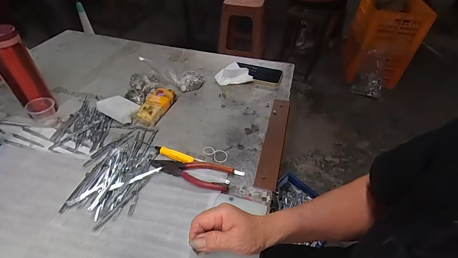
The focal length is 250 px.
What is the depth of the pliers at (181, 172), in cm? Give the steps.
Edges: (152, 166), (227, 184)
True span across the line of sight ~ 13.7 cm
Span in pixels = sqrt((227 - 152)**2 + (184 - 166)**2) = 77 px
Distance from the camera = focal length * true span / span in pixels = 250 * 13.7 / 77 = 44.5 cm
